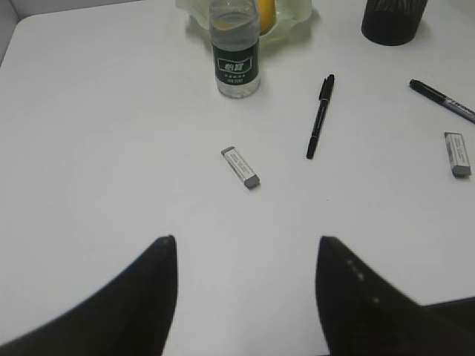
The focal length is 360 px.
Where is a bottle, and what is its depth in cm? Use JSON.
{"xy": [234, 20], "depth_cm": 40.5}
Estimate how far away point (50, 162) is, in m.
0.439
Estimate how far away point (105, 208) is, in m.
0.397
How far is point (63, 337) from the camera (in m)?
0.066
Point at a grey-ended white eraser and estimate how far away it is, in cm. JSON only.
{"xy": [454, 140], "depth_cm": 41.3}
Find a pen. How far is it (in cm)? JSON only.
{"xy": [325, 93], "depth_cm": 46.9}
